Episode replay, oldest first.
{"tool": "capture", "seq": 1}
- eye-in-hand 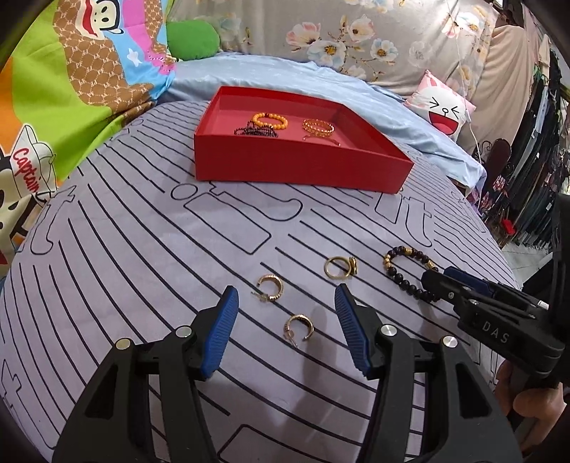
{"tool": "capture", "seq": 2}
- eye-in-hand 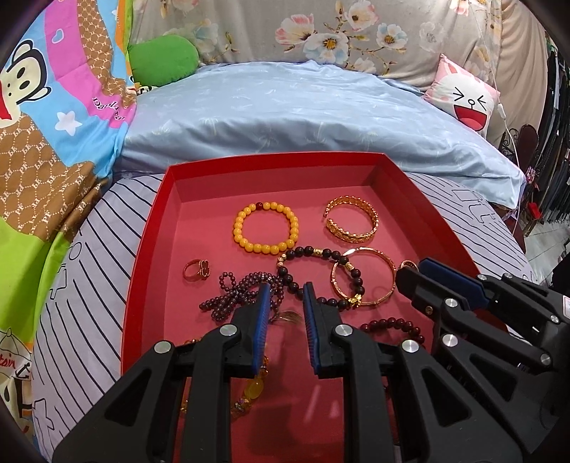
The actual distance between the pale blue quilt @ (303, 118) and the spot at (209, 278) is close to 28.7 centimeters.
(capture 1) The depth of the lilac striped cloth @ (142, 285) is 11.9 centimeters.
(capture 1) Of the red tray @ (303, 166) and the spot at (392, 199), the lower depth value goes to the red tray @ (303, 166).
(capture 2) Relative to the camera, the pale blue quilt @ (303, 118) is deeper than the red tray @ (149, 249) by 18.6 centimeters.
